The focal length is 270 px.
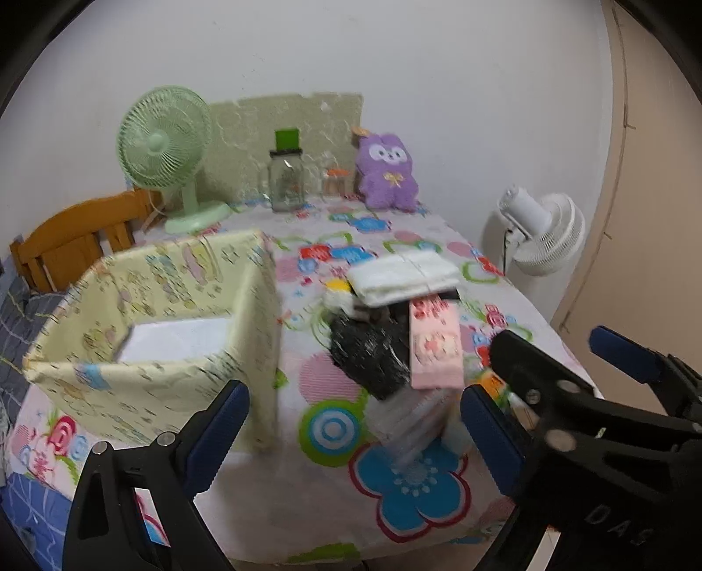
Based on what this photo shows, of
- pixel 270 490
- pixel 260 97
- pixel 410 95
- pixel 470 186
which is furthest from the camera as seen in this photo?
pixel 470 186

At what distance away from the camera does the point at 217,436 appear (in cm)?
7.6

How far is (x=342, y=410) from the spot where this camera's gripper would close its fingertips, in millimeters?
83

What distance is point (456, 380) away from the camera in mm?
183

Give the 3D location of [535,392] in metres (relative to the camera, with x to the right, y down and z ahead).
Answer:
(0.062, 0.029, 0.073)

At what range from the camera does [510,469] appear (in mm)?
61

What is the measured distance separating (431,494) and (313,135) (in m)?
0.729

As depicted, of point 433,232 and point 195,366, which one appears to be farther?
point 433,232

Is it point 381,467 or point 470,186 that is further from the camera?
point 470,186

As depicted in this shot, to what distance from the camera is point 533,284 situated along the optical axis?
3.368ft

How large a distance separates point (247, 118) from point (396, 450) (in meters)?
0.734

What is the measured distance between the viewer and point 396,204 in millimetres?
580

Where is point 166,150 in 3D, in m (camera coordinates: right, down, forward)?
(-0.343, -0.288, 0.345)

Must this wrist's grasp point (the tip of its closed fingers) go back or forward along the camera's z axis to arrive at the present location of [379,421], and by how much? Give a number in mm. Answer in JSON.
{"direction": "forward", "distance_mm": 57}

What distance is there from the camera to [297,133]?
0.479m

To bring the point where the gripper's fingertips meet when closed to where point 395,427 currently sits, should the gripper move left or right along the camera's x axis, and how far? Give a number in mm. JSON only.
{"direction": "right", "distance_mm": 29}

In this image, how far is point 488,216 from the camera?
2.622 ft

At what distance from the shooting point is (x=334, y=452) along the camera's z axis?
0.561ft

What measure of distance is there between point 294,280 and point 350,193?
44.8 centimetres

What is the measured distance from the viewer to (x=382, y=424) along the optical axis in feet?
0.608

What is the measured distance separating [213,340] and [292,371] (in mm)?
87

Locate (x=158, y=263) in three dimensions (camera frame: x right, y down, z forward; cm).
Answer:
(-18.9, -4.2, 21.0)

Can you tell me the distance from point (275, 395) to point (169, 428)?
9.4 centimetres

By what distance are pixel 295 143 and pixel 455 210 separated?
1.741 ft

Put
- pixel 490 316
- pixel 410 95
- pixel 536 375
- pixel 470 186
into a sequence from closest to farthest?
pixel 536 375, pixel 490 316, pixel 410 95, pixel 470 186

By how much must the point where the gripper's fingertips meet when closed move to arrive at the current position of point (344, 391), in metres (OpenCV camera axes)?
(-0.007, 0.034, 0.084)

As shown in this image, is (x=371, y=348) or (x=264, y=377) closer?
(x=264, y=377)
